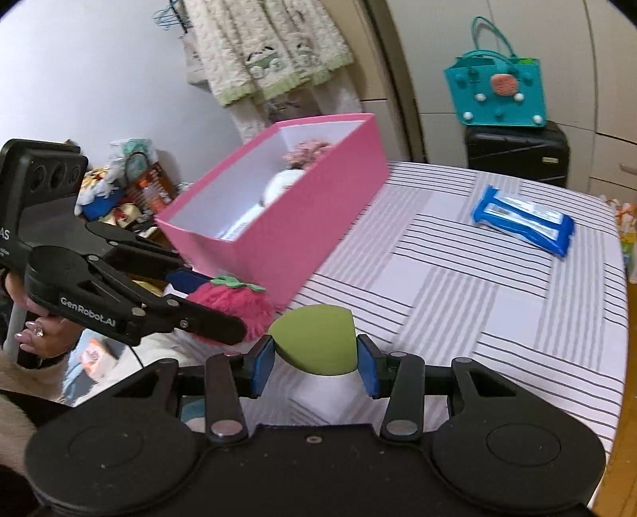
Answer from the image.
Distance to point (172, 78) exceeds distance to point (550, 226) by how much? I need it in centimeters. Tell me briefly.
The extra depth of point (172, 78) over point (550, 226) is 88.2 centimeters.

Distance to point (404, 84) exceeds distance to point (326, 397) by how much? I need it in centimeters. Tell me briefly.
The extra depth of point (404, 84) over point (326, 397) is 79.3 centimeters.

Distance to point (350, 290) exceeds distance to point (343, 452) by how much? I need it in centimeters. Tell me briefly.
The extra depth of point (350, 290) over point (343, 452) is 27.0 centimeters.

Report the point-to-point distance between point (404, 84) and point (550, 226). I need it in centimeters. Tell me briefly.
The segment joining point (404, 84) and point (550, 226) has a length of 110.1 centimeters.

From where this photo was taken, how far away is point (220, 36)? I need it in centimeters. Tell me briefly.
The distance between the lens and point (220, 36) is 68.8 centimeters.

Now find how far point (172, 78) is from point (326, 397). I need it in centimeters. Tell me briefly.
Going straight from point (326, 397) to point (172, 78) covers 159.5 centimeters.

